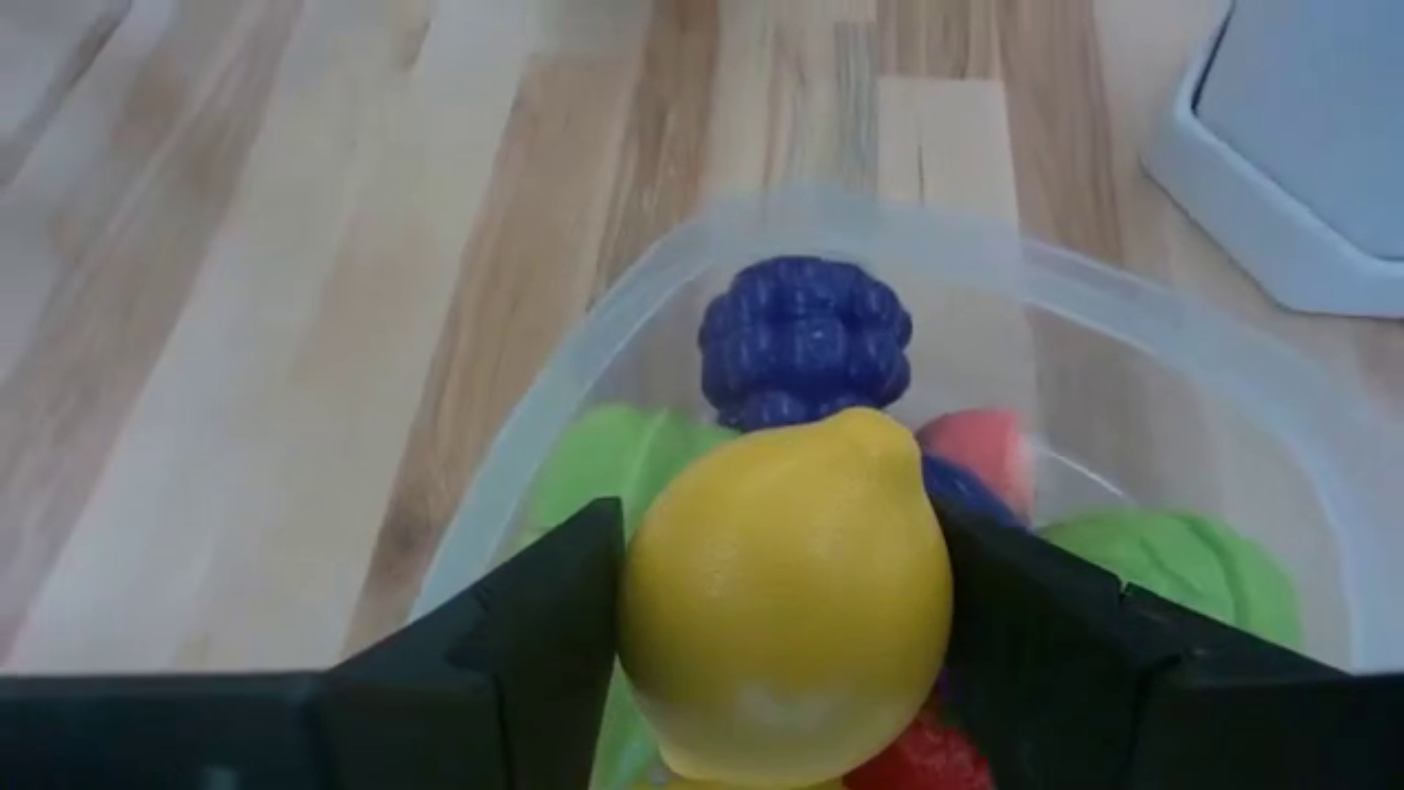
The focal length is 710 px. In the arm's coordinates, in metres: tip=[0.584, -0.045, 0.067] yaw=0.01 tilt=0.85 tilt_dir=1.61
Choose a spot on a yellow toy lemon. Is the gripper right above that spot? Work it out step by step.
Yellow toy lemon: pixel (786, 567)
Spot straight below the gripper: (773, 518)
Gap right in the image: about 0.000 m
Gap up in the image: about -0.013 m
Image right, in the arm's axes = (cos(yaw), sin(yaw)) = (cos(0.01), sin(0.01)) = (1.000, 0.010)
Image up, in the arm's axes = (-sin(yaw), cos(yaw)) = (-0.010, 1.000)
Move = gap right * image right + gap up * image up = 0.000 * (1.000, 0.010) + (-0.013) * (-0.010, 1.000) = (0.000, -0.013) m
New position = tip + move = (0.584, -0.045) + (0.000, -0.013) = (0.584, -0.058) m
Length of the move = sqrt(0.000^2 + (-0.013)^2) = 0.013 m
Lined up (within 0.02 m)? 0.013 < 0.02, so yes
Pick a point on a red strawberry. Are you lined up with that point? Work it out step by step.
Red strawberry: pixel (933, 760)
Spot straight below the gripper: (773, 518)
Gap right in the image: about 0.029 m
Gap up in the image: about -0.032 m
Image right, in the arm's axes = (cos(yaw), sin(yaw)) = (cos(0.01), sin(0.01)) = (1.000, 0.010)
Image up, in the arm's axes = (-sin(yaw), cos(yaw)) = (-0.010, 1.000)
Move = gap right * image right + gap up * image up = 0.029 * (1.000, 0.010) + (-0.032) * (-0.010, 1.000) = (0.029, -0.032) m
New position = tip + move = (0.584, -0.045) + (0.029, -0.032) = (0.613, -0.077) m
Length of the move = sqrt(0.029^2 + (-0.032)^2) = 0.043 m
Lined up (within 0.02 m)? 0.043 >= 0.02, so no
